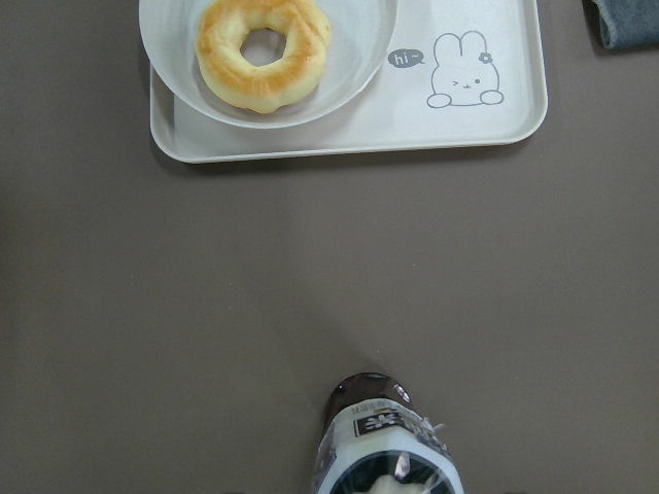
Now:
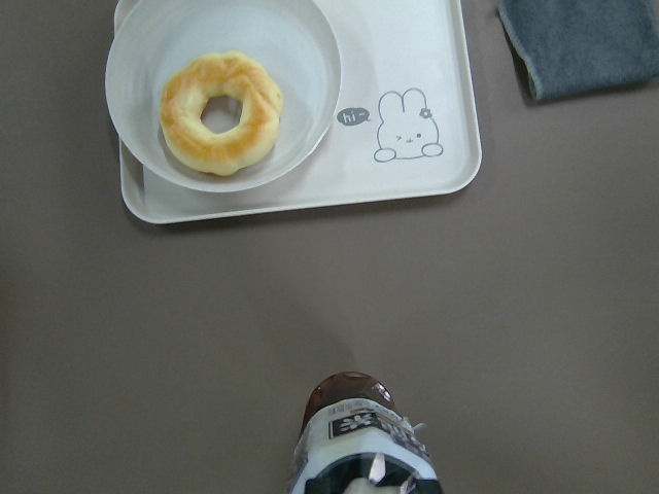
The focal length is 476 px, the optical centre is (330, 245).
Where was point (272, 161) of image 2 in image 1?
[315, 102]
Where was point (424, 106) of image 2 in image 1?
[484, 50]
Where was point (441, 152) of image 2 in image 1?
[501, 101]
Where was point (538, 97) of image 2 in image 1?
[610, 45]
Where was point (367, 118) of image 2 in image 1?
[420, 61]
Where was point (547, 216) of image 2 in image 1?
[616, 175]
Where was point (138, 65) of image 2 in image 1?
out of view
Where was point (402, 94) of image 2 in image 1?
[460, 36]
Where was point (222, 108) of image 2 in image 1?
[263, 43]
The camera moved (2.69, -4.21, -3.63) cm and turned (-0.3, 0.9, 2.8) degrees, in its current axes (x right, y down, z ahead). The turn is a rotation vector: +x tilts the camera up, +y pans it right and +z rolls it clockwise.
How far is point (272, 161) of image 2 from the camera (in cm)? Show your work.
Same point in image 1: (315, 102)
Lens distortion: small
Without the rotation = (315, 102) rotated by (0.3, -0.9, -2.8) degrees = (300, 100)
Shift in y = 100 − 161 = -61 px
Pixels from centre = 100 − 245 = -145 px
Depth = (focal length × move down − pixels from centre × move ahead) ÷ shift = (476 × (-4.21) − (-145) × (-3.63)) ÷ (-61) = (-2003.96 − 526.35) ÷ (-61) = -2530.31 ÷ (-61) = 41.5 cm
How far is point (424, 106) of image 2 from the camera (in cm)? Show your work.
Same point in image 1: (484, 50)
Lens distortion: small
Without the rotation = (484, 50) rotated by (0.3, -0.9, -2.8) degrees = (466, 41)
Shift in y = 41 − 106 = -65 px
Pixels from centre = 41 − 245 = -204 px
Depth = (focal length × move down − pixels from centre × move ahead) ÷ shift = (476 × (-4.21) − (-204) × (-3.63)) ÷ (-65) = (-2003.96 − 740.52) ÷ (-65) = -2744.48 ÷ (-65) = 42.2 cm
